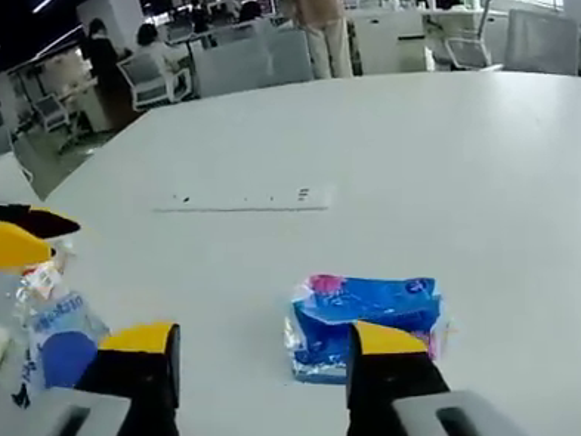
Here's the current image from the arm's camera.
- depth at the blue tissue pack at [371, 297]: 29.3 centimeters
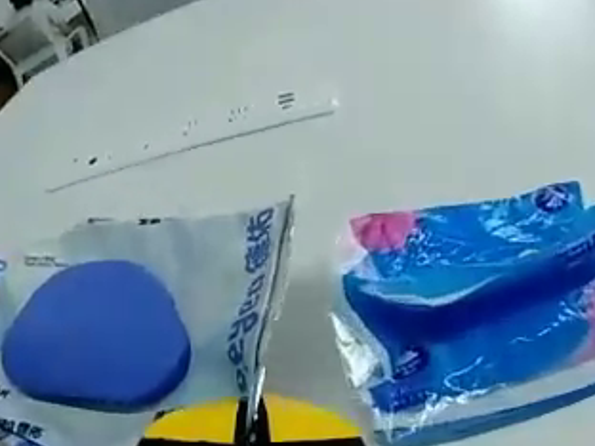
- depth at the spot at pixel [523, 406]: 12.5 centimeters
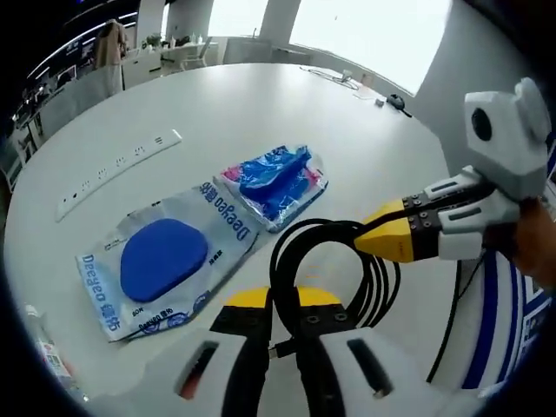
- depth at the spot at pixel [380, 151]: 41.7 centimeters
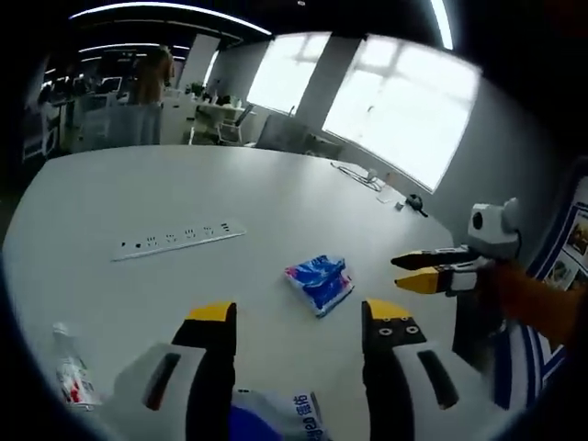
- depth at the spot at pixel [304, 225]: 53.9 centimeters
